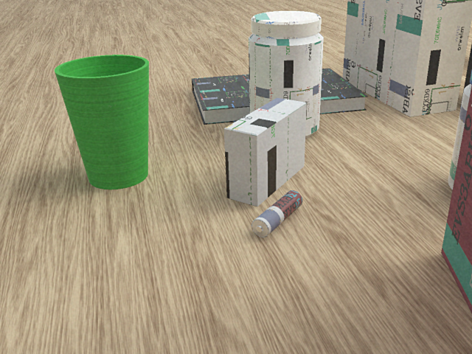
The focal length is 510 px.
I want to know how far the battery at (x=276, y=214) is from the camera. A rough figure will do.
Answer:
roughly 36 centimetres
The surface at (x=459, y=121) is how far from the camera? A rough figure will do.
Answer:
roughly 38 centimetres
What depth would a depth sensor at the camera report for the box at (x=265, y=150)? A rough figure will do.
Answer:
roughly 38 centimetres
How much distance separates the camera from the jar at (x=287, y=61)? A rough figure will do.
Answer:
roughly 47 centimetres
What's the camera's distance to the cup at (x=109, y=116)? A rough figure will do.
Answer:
roughly 39 centimetres
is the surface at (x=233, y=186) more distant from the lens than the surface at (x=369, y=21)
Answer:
no
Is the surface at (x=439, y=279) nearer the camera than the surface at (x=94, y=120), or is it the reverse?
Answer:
the surface at (x=439, y=279)
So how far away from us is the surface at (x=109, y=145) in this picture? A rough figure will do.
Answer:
roughly 40 centimetres
